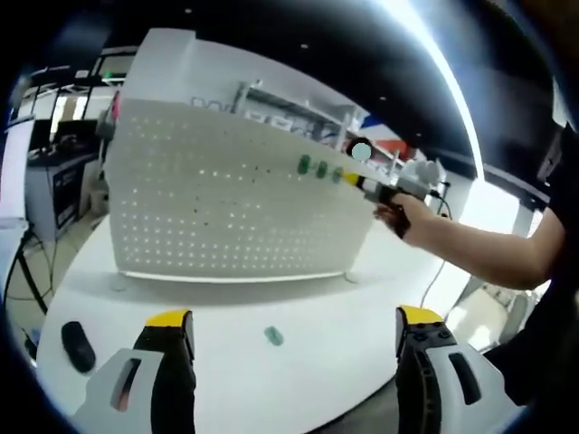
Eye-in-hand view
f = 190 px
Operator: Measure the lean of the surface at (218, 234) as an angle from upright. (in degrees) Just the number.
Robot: 0
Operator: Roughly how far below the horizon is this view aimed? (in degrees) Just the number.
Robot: 17
